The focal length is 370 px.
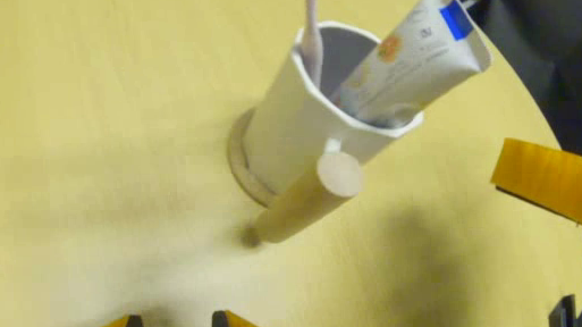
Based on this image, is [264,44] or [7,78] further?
[264,44]

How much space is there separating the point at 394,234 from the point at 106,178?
8.60 inches

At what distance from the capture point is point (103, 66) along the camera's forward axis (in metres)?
0.242

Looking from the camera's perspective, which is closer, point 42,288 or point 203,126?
point 42,288

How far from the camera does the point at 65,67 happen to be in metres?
0.229

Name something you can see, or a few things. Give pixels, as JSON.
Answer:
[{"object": "white cup", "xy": [296, 125]}, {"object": "round coaster", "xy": [242, 170]}, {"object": "toothpaste", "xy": [415, 57]}, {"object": "cylindrical handle", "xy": [311, 196]}]

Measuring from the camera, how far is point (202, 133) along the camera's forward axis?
0.816ft

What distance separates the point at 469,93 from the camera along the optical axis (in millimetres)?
429

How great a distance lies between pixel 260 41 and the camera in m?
0.316

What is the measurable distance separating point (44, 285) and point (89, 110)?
0.463 ft

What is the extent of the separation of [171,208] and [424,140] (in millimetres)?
251

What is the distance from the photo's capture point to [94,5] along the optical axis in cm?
26.7

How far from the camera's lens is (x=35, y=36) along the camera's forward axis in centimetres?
23.0

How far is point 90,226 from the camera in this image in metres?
0.189

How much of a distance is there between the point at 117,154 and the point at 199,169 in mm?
57

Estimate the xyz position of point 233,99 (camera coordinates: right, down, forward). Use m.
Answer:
(-0.043, -0.056, 0.272)

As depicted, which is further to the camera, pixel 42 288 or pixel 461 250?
pixel 461 250

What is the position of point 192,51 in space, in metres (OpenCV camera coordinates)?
(-0.078, -0.107, 0.280)
